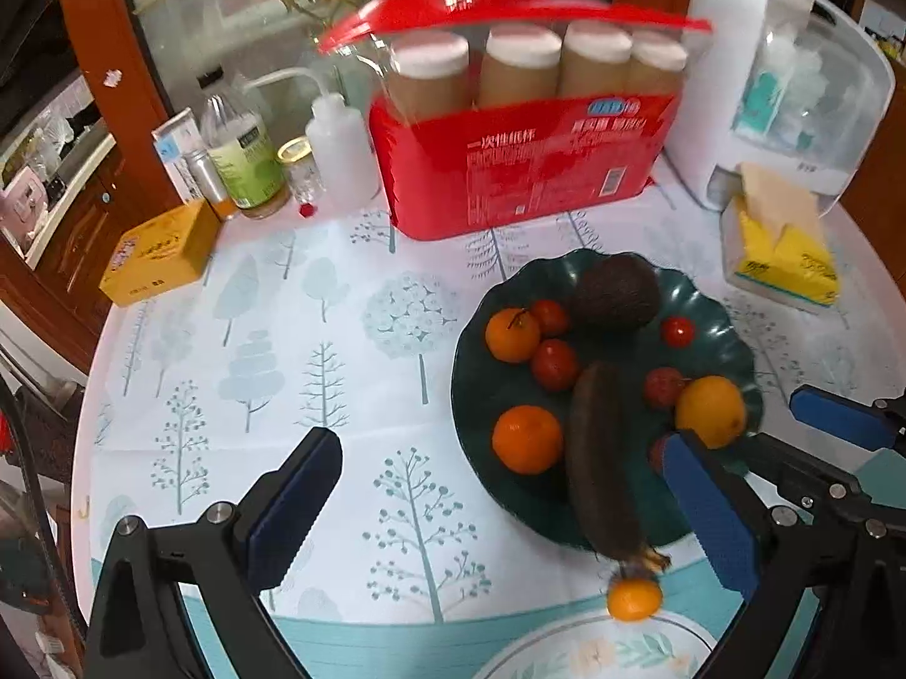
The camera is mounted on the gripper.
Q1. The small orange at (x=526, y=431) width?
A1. approx. 4.4 centimeters

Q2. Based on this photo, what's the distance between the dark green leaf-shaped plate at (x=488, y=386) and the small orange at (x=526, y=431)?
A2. approx. 5.3 centimeters

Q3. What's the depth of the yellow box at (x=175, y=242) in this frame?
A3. approx. 31.8 centimeters

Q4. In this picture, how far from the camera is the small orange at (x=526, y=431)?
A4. approx. 22.6 centimeters

